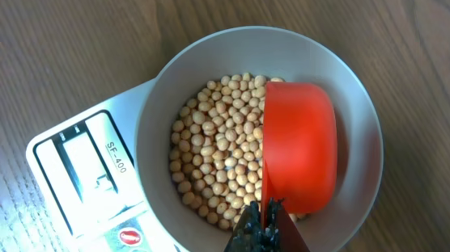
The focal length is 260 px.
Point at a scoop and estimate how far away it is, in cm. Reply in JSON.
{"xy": [299, 126], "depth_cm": 10.6}
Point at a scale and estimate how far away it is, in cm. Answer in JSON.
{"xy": [123, 248], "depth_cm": 16.8}
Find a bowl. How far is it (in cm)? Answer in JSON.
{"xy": [269, 51], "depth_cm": 14.8}
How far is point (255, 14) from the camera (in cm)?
22.8
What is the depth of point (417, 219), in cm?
21.8
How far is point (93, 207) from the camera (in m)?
0.170
